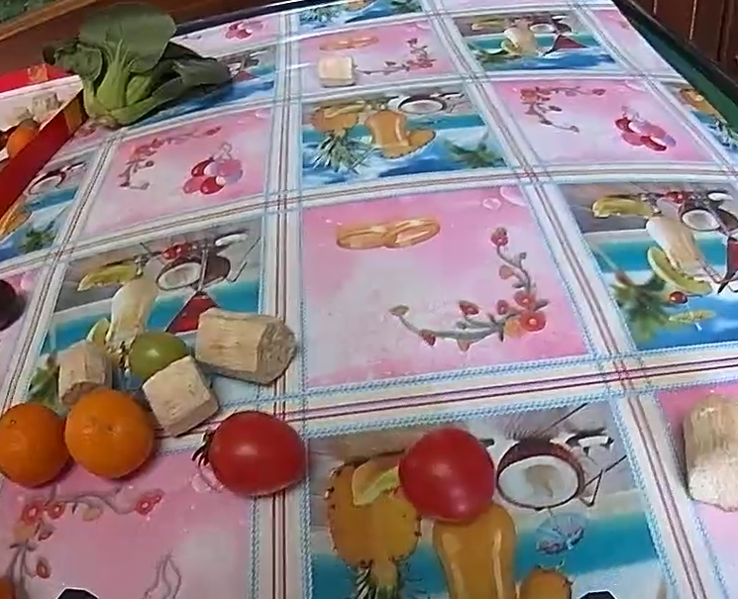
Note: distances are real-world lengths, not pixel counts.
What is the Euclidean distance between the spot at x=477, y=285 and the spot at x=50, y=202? 31.7 cm
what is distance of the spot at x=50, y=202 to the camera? 40.7 cm
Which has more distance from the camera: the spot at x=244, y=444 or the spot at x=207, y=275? the spot at x=207, y=275
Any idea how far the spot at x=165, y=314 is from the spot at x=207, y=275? 3.1 cm
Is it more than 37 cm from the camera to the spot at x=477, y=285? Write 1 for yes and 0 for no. 0
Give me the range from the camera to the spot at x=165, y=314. 29.8 cm
